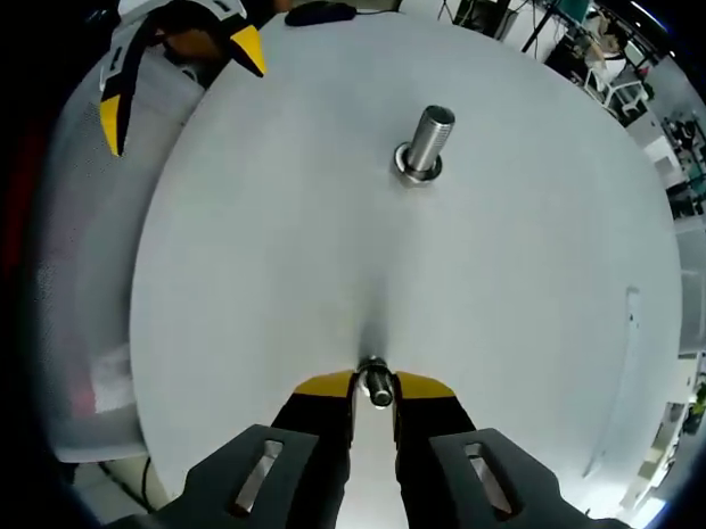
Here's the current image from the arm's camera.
[INFO] more distant: the point at (502,134) or the point at (479,314): The point at (502,134)
[INFO] d(the point at (493,249), the point at (274,288)): 16.2 centimeters
[INFO] measured depth of the point at (471,275): 15.9 centimeters
[INFO] lens-to-point at (196,148) distance: 18.2 centimeters
[INFO] depth reading for the point at (409,310): 15.4 centimeters
[INFO] direct distance the point at (471,275)–the point at (479,314): 2.9 centimeters
[INFO] the point at (274,288) distance from viewpoint: 15.7 centimeters
